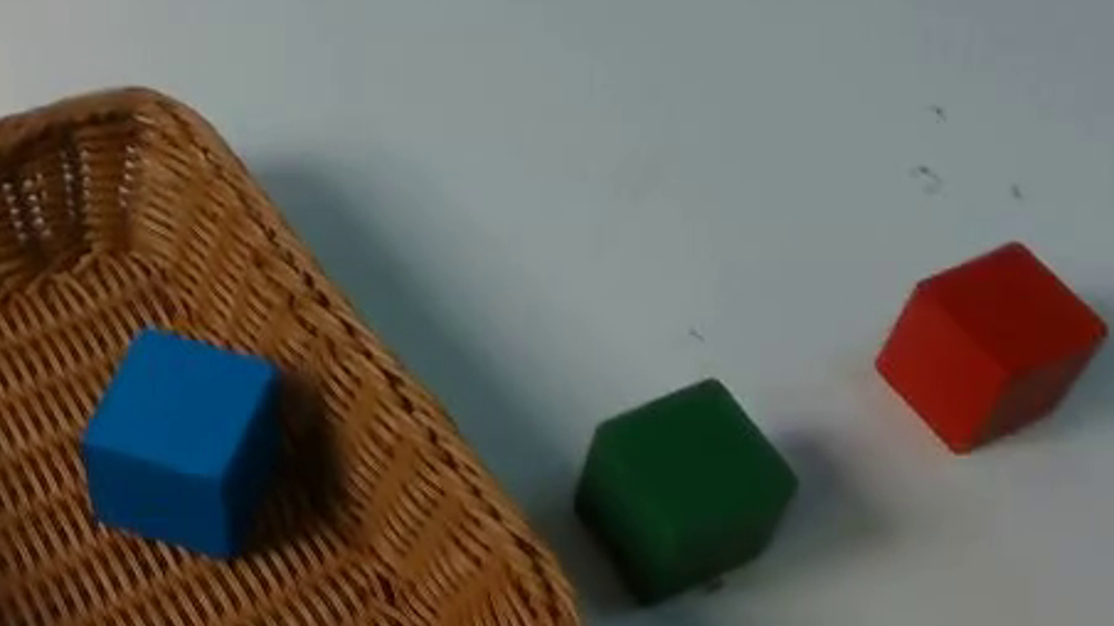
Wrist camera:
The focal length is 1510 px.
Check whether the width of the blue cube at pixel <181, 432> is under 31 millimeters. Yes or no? no
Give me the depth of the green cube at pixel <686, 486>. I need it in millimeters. Somewhere near 489 millimeters.
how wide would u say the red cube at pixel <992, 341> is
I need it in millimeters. Close to 67 millimeters.
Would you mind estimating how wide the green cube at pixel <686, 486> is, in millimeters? The green cube at pixel <686, 486>: about 65 millimeters.
